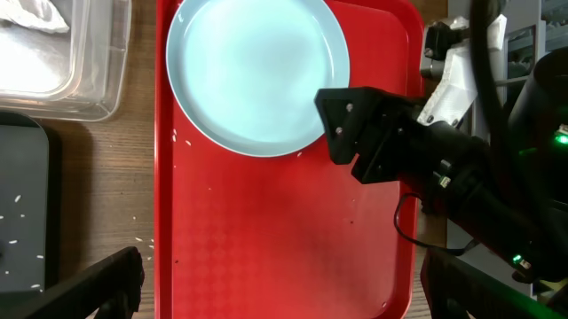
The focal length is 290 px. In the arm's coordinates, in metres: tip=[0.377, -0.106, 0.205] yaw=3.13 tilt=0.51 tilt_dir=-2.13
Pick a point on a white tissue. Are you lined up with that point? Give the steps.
White tissue: pixel (34, 13)
Going straight down, the gripper lands at: (226, 186)
Error right in the picture ≈ -0.155 m
Error up in the picture ≈ 0.145 m
Picture right, in the arm's axes = (cos(yaw), sin(yaw)) = (cos(3.13), sin(3.13)) = (-1.000, 0.012)
Picture up, in the arm's axes = (-sin(yaw), cos(yaw)) = (-0.012, -1.000)
Move = error right · picture right + error up · picture up = -0.155 · (-1.000, 0.012) + 0.145 · (-0.012, -1.000) = (0.153, -0.147) m
Target = tip + move = (0.377, -0.106) + (0.153, -0.147) = (0.530, -0.253) m
Distance to move = √(0.153² + (-0.147)²) = 0.212 m
Lined up (within 0.02 m)? 0.212 ≥ 0.02, so no
